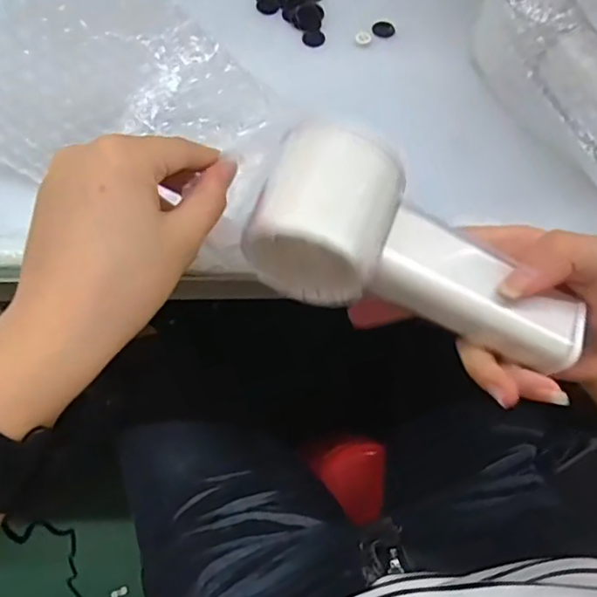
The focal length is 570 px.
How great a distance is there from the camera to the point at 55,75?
0.285 meters

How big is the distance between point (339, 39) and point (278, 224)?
0.221 m

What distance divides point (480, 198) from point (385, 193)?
0.141 metres

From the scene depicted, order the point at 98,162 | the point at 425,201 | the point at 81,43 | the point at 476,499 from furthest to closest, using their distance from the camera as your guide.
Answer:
the point at 476,499
the point at 425,201
the point at 81,43
the point at 98,162

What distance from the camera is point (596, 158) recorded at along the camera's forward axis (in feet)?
0.940

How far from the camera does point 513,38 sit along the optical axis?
0.321 m

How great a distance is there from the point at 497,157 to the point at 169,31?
20.0cm

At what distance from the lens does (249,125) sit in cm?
32.3

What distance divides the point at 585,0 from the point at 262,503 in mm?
401

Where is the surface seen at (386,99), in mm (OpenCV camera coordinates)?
(56, -128, 365)

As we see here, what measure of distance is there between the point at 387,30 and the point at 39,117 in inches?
9.08

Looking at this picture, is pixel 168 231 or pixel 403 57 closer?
pixel 168 231

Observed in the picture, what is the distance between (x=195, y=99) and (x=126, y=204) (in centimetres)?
10.9

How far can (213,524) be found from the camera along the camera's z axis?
1.454 feet

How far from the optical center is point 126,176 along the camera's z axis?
0.217 meters

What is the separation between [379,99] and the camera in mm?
366

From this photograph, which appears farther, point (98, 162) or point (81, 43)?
point (81, 43)

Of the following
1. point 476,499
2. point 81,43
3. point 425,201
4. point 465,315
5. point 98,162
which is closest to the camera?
point 98,162

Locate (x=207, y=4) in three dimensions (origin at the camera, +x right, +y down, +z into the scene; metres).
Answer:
(-0.060, -0.195, 0.376)

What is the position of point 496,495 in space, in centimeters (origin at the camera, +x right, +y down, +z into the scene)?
(15.1, 15.0, 43.3)

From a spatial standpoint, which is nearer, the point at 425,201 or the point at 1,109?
the point at 1,109

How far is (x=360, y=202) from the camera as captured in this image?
0.741 ft

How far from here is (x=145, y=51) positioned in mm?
289
